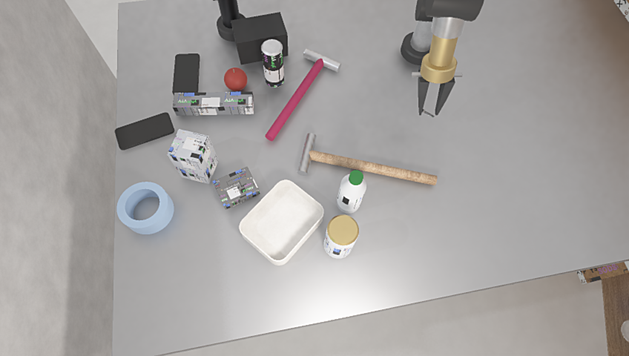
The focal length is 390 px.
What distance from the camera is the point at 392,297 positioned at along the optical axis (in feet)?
2.819

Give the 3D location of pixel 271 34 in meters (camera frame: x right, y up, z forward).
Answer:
(-0.117, 0.388, 1.053)

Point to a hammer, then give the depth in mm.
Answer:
(302, 89), 1055 mm

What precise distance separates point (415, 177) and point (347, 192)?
21.6 centimetres

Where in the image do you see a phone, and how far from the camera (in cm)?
(186, 73), 108.4 cm

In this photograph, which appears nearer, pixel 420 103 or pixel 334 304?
pixel 334 304

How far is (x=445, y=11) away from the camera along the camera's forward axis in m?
0.708

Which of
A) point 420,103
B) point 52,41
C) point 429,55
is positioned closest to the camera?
point 429,55

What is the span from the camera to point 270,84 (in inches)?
42.24

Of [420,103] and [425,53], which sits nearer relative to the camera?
[420,103]

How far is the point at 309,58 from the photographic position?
3.654ft

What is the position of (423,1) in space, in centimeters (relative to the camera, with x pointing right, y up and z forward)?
(26.9, 43.9, 96.6)

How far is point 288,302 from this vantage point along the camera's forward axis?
847 mm

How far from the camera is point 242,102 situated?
1014 millimetres

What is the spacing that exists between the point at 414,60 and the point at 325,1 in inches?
13.81

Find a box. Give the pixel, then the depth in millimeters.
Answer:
(213, 103), 1010 millimeters

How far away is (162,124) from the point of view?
1013 millimetres

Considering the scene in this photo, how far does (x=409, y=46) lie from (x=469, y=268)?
635mm

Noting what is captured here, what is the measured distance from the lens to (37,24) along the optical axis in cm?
99.1

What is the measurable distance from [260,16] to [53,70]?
1.868ft
